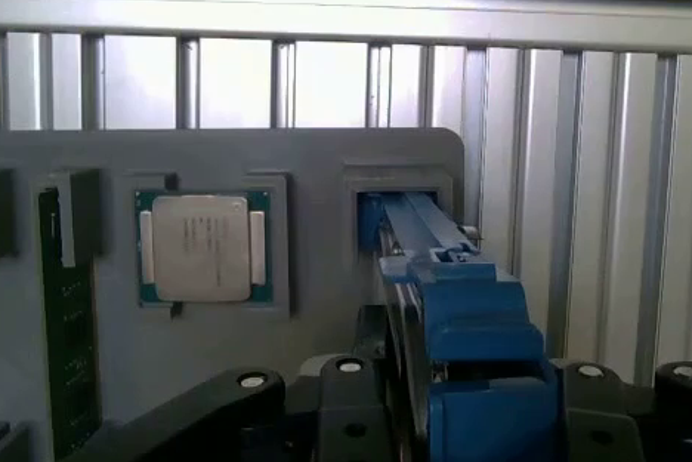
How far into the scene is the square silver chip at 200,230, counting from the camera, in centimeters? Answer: Roughly 22.3 cm
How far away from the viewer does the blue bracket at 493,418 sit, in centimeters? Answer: Roughly 9.9 cm
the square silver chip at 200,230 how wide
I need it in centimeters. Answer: Roughly 3.7 cm
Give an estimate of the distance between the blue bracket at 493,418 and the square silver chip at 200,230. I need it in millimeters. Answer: Roughly 152 mm
